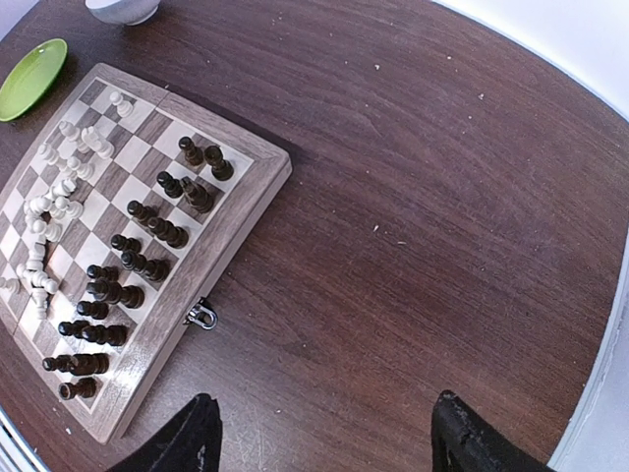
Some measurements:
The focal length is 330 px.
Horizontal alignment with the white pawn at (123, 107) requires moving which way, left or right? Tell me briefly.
Left, judging by the image.
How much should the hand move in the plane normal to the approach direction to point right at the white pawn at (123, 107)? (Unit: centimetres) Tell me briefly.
Go 18.9 cm left and 9.0 cm up.
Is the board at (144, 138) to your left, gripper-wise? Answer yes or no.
yes
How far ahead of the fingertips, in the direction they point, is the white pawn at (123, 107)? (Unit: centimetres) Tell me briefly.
About 22.7 cm along the axis.
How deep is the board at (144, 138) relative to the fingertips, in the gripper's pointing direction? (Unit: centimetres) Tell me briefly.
Looks like 21.3 cm.
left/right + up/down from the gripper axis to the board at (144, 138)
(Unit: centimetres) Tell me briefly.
The gripper should go 15.9 cm left and 5.9 cm up.
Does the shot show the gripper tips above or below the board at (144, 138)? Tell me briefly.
In the shot, the gripper tips are below the board at (144, 138).
